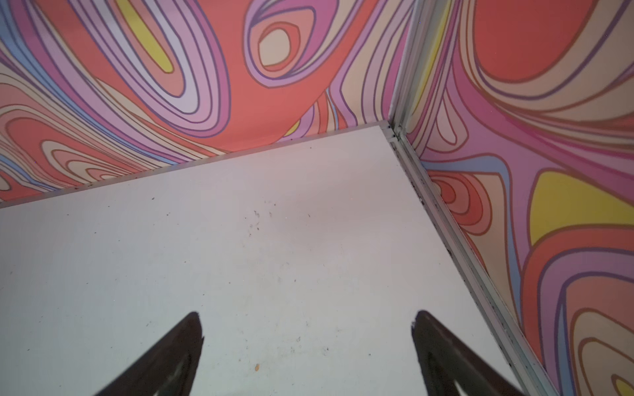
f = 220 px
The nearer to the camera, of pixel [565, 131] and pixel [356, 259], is pixel [565, 131].
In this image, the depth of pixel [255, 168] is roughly 0.483 meters.
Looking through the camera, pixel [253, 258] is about 0.378 meters away.
